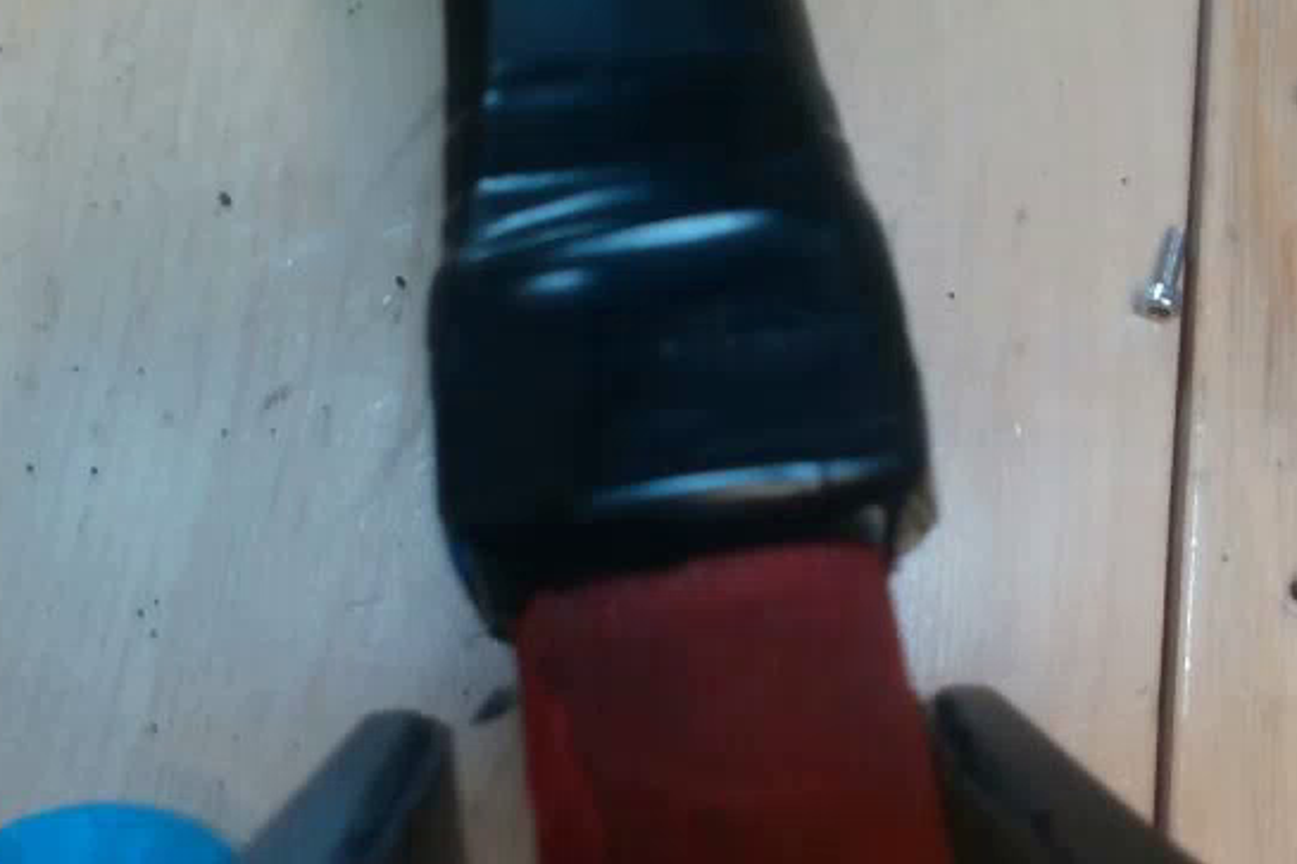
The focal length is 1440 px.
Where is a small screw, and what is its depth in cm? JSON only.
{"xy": [1160, 303], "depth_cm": 20.3}
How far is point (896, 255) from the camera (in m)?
0.204
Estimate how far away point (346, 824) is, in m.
0.094
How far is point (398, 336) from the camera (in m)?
0.200
